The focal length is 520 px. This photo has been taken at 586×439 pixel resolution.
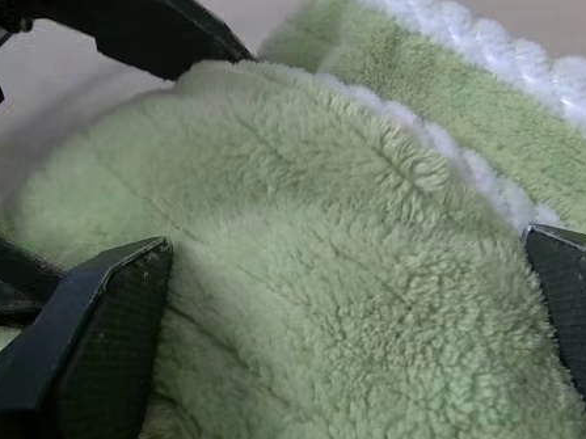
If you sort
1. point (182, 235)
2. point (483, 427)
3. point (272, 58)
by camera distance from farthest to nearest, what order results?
point (272, 58) → point (182, 235) → point (483, 427)

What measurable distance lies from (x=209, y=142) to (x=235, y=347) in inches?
1.70

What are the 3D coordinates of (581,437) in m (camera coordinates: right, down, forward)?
(0.041, 0.031, 0.071)

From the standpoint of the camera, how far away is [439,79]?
0.122 m

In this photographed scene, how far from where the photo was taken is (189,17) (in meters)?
0.127

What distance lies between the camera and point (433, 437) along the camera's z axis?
70mm

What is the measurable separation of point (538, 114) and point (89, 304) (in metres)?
0.097

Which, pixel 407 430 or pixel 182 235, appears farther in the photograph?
pixel 182 235

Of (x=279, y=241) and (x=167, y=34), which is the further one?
(x=167, y=34)

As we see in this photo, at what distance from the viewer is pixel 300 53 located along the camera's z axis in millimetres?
133

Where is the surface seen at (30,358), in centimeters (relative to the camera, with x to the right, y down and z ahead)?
(-3.1, 1.6, 6.1)

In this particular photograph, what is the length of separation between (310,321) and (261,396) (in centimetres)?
1.4

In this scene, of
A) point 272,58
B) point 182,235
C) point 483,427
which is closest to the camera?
point 483,427

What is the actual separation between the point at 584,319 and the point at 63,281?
0.250 ft

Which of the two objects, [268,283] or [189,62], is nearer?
[268,283]

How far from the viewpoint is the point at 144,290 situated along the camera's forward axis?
0.271ft

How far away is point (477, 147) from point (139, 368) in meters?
0.081

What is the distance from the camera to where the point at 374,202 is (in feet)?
0.307

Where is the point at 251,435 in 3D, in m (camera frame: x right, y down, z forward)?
(-0.006, 0.032, 0.076)

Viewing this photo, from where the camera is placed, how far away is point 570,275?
0.262 ft

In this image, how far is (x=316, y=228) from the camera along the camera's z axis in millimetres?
92

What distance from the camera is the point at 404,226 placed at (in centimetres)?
9.1

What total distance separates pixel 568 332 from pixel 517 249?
0.018m
